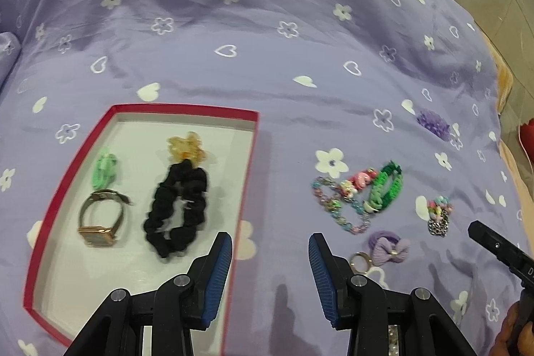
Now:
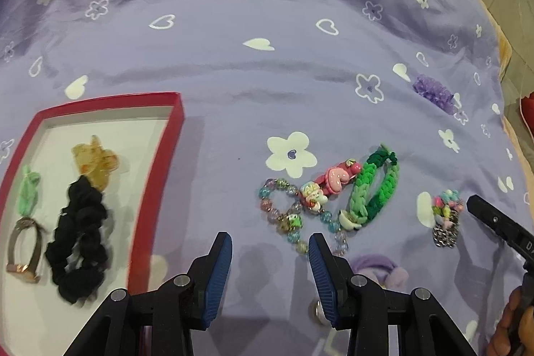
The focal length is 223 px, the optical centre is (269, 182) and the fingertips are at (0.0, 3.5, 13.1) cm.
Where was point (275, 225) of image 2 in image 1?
[323, 206]
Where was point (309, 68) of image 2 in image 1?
[341, 103]
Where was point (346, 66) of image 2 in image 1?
[367, 102]
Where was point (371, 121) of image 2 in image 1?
[383, 144]
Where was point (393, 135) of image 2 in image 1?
[400, 154]
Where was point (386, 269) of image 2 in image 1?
[394, 240]
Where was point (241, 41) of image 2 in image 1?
[291, 77]
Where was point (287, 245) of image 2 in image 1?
[332, 219]
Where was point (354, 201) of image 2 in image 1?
[373, 194]
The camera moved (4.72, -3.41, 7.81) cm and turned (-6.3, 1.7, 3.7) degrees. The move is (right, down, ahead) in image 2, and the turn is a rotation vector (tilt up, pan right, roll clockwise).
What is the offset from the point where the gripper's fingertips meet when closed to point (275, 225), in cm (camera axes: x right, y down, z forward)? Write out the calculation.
Same point in image 1: (323, 206)
Lens distortion: small
Without the rotation = (323, 206) rotated by (6.3, -1.7, -3.7) degrees = (316, 178)
Parallax in y = 178 − 225 = -47 px
Pixels from centre = 178 − 182 = -4 px
Depth = (focal length × move down − pixels from centre × move ahead) / parallax = (223 × (-3.41) − (-4) × 7.81) / (-47) = (-760.43 − (-31.24)) / (-47) = -729.19 / (-47) = 15.5 cm
Right of the camera = (x − centre x) × depth / focal length = (275 − 269) × 15.5 / 223 = 0.4 cm
Down from the camera = (y − centre y) × depth / focal length = (225 − 182) × 15.5 / 223 = 3.0 cm
From the fingertips = (right, down, depth) − fingertips = (0.4, 3.0, 15.5) − (0.0, 3.5, 13.1) = (0.4, -0.5, 2.4) cm
Between the fingers? no
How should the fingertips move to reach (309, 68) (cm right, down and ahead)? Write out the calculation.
Same point in image 1: (341, 103)
Lens distortion: too large to triangulate
Depth by eye ≈ 22.5 cm
Right of the camera ≈ 4.5 cm
Down from the camera ≈ -12.8 cm
From the fingertips = (right, down, depth) − fingertips = (4.5, -12.8, 22.5) − (0.0, 3.5, 13.1) = (4.5, -16.3, 9.4) cm
Between the fingers? no
